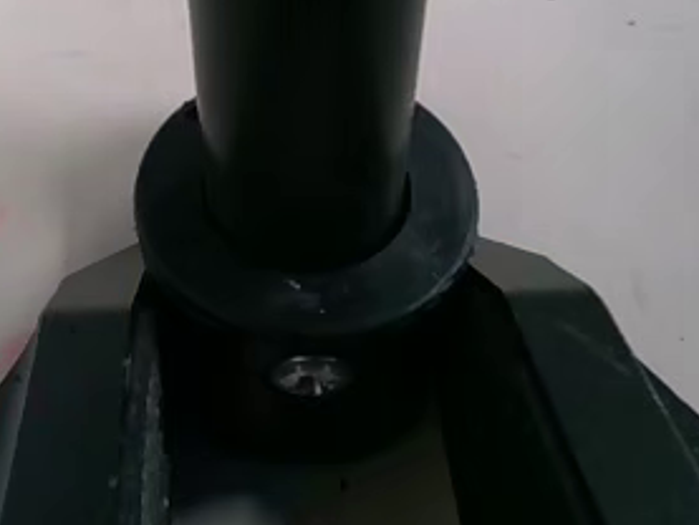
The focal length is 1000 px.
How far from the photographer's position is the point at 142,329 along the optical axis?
0.07 m

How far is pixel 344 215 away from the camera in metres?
0.07

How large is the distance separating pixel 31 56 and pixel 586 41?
70 mm

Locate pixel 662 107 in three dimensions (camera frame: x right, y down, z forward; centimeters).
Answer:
(3.7, -1.9, 12.5)

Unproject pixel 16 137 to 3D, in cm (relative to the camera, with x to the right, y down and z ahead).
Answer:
(-3.9, -1.4, 11.1)

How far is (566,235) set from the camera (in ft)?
0.37

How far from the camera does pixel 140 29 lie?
123 mm

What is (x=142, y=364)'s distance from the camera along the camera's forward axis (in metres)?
0.07

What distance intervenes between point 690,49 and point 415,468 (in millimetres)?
68

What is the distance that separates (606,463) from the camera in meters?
0.07

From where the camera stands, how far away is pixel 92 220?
0.348 ft

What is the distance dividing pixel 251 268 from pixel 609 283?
0.05m

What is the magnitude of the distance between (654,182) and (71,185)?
0.215ft

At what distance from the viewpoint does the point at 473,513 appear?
82 millimetres

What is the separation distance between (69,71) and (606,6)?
0.230 ft

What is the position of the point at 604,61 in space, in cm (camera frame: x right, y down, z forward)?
(3.1, -2.5, 12.8)

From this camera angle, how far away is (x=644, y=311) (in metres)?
0.11

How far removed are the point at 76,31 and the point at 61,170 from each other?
22 millimetres
